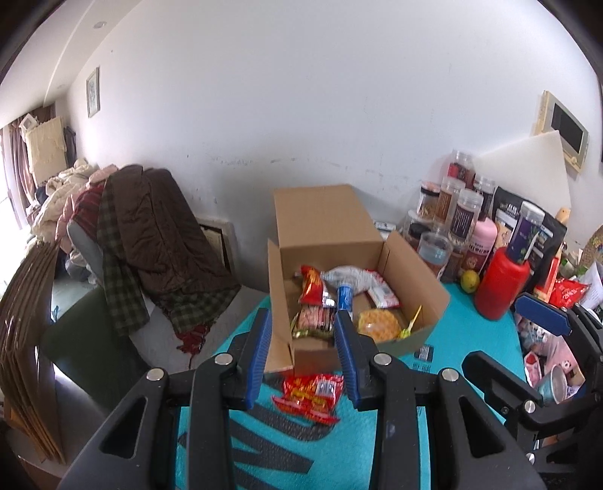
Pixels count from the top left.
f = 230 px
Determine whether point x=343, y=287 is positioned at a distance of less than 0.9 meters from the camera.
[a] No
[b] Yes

[b]

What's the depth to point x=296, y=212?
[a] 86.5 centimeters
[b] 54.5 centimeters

[b]

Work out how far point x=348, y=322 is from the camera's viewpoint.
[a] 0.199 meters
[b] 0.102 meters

[b]

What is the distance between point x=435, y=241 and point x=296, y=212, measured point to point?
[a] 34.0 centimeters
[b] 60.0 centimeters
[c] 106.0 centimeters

[a]

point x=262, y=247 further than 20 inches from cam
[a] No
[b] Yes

[b]

